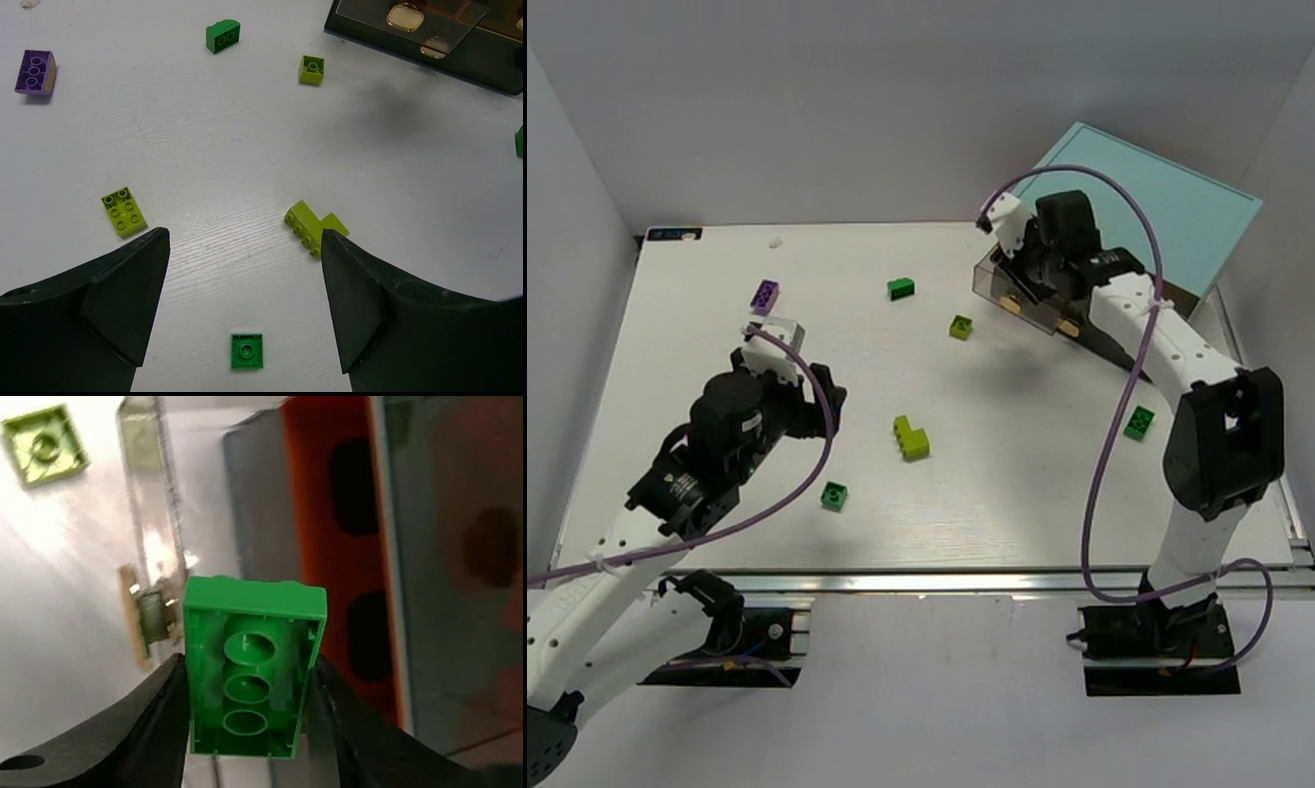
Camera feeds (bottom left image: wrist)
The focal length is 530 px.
Q: What is the separation between the fingertips and the dark green brick at (250, 666) in millimetres? Just the number.
A: 18
